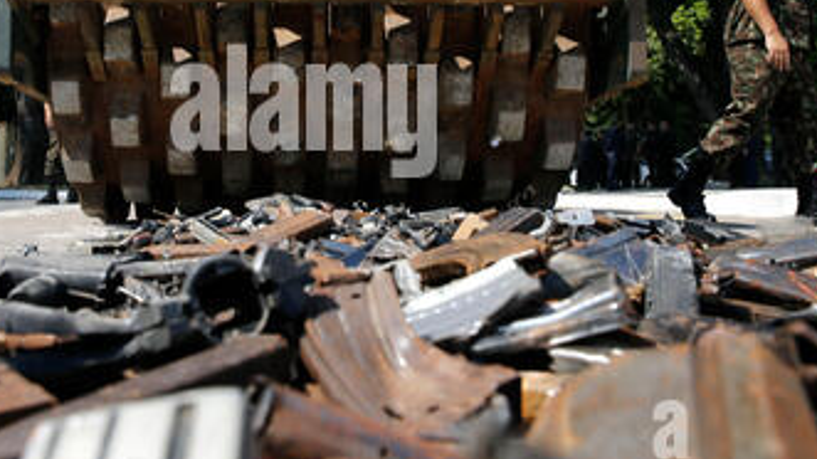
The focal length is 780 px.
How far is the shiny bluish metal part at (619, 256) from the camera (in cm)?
192.6
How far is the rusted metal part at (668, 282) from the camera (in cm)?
161.8
